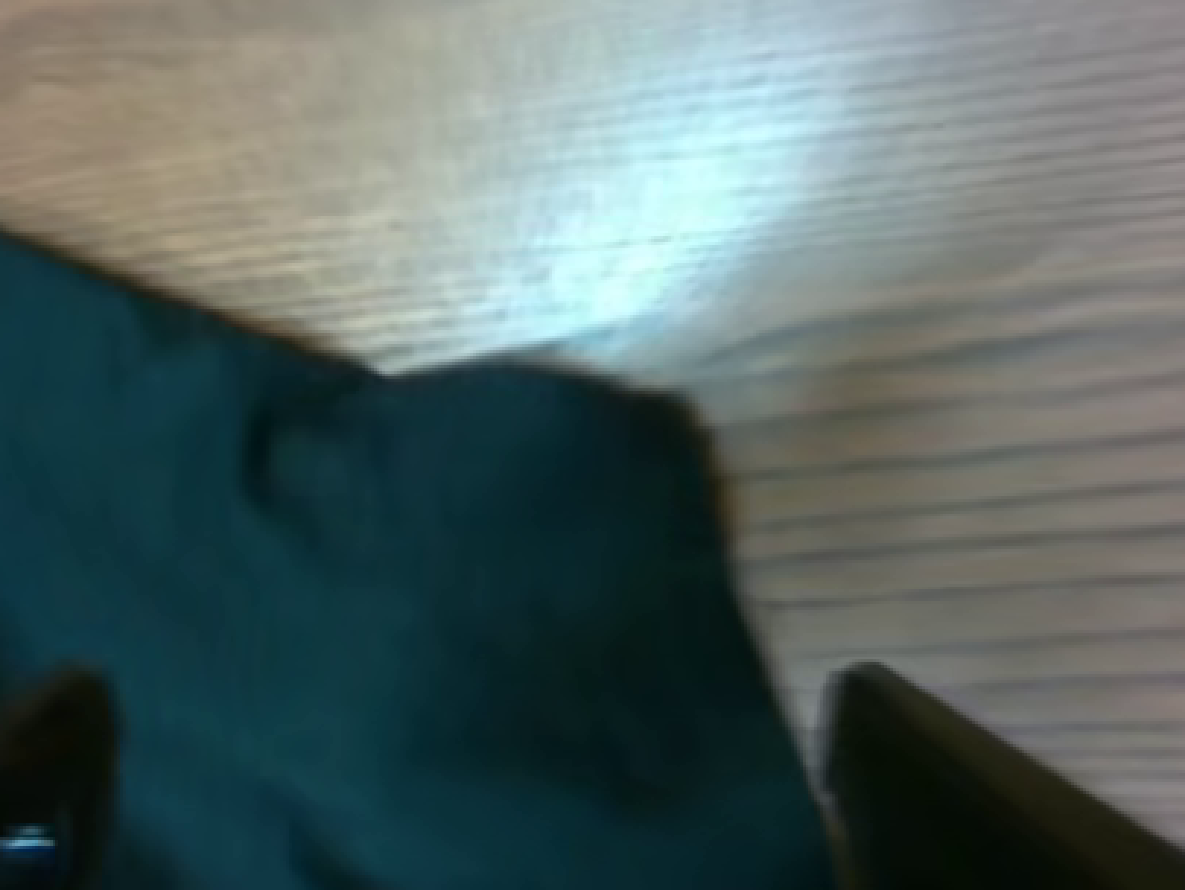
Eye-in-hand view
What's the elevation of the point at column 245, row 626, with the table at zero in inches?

0.9 inches

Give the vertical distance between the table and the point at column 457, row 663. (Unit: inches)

0.8 inches

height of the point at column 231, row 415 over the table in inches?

0.9 inches

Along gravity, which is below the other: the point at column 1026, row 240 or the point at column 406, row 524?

the point at column 1026, row 240

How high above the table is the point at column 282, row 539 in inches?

0.9 inches

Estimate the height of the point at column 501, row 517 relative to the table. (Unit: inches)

0.7 inches

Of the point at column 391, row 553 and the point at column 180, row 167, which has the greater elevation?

the point at column 391, row 553

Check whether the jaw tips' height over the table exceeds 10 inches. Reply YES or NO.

NO

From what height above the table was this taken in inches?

8.6 inches

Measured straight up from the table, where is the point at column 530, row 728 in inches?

0.7 inches

